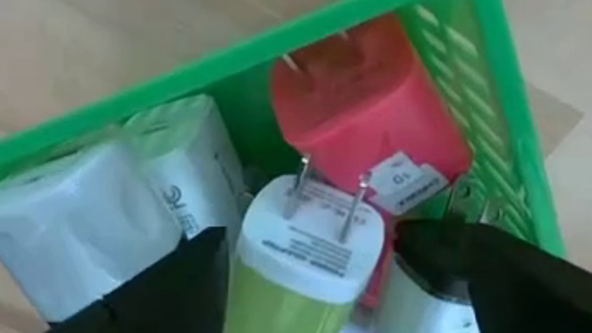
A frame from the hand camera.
### Which way must you shift to be aligned with the green tray at pixel x=500, y=45: left or right?
Right.

### How far must you still advance to be level with the pink plug at pixel x=352, y=105?
~1.8 cm.

### Which direction, up or down in its own view, must the hand go to point right at the green tray at pixel x=500, y=45?
Up.

### how far the lime-and-white plug at pixel x=309, y=284 from gripper fingers
~1.4 cm.

### How much higher or lower than the tool line is the pink plug at pixel x=352, y=105, as seen by the wrist camera?
2.5 cm up.

